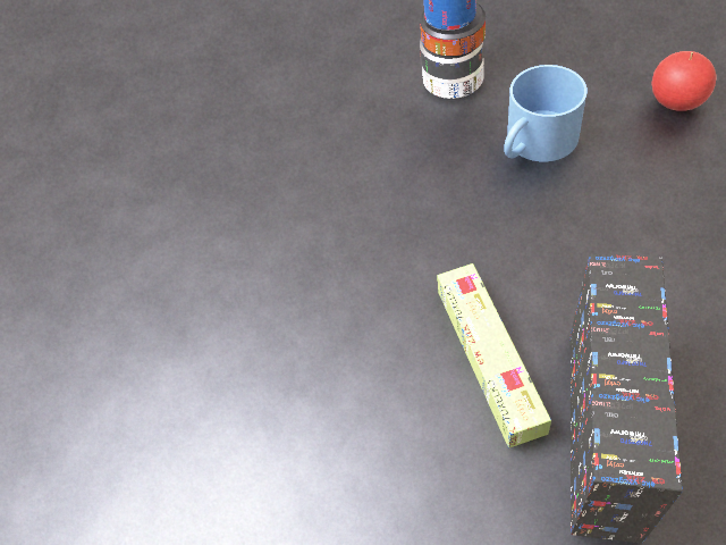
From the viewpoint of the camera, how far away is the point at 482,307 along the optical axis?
766 mm

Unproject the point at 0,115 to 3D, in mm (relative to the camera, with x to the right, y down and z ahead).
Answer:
(-552, -239, 1100)

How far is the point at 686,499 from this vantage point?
667 millimetres

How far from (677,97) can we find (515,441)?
0.49m

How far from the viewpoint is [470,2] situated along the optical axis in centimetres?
89.3

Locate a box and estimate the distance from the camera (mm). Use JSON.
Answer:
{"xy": [622, 402], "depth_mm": 568}

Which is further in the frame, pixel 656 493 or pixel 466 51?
pixel 466 51

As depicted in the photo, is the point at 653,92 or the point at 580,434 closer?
the point at 580,434

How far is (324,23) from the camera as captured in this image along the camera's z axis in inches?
44.48

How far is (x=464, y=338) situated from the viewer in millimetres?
758

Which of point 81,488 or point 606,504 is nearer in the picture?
point 606,504

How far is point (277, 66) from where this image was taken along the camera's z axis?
3.560 feet

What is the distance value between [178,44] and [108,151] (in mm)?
234

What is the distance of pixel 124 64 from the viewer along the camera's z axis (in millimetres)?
1134

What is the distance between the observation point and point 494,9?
1098 mm

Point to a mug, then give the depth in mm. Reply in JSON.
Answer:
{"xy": [545, 99], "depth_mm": 945}

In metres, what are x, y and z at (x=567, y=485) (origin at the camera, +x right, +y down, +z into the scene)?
(0.195, 0.203, 0.687)

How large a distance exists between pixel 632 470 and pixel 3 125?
39.06 inches

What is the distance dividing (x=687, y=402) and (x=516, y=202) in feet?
1.00
